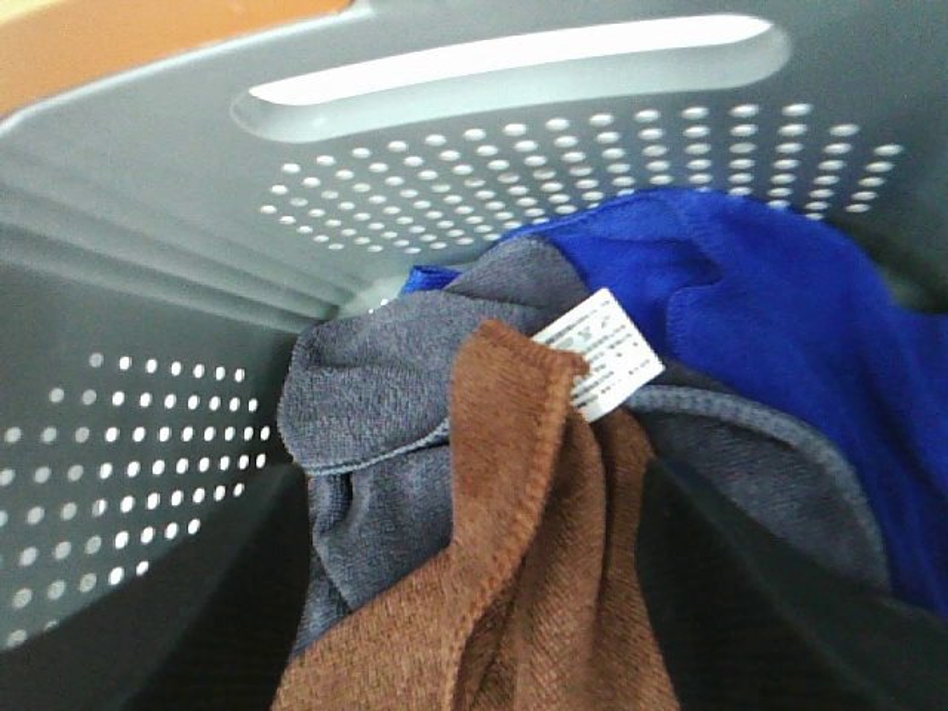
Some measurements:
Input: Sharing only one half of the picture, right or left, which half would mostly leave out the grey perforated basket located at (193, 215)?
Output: right
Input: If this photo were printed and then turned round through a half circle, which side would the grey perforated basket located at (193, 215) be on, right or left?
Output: right
